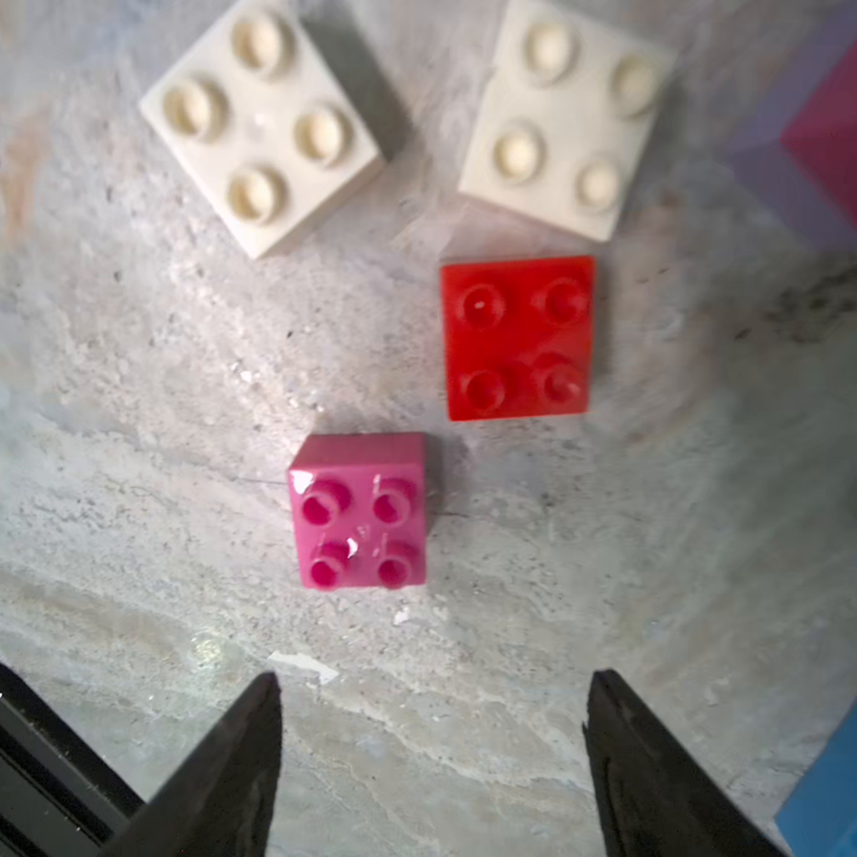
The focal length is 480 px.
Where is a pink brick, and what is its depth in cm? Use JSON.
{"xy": [359, 511], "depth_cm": 11.4}
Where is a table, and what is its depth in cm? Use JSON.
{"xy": [63, 356], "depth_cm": 11.9}
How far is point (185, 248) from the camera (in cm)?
11.1
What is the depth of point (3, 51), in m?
0.098
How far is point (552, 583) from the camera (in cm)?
14.6
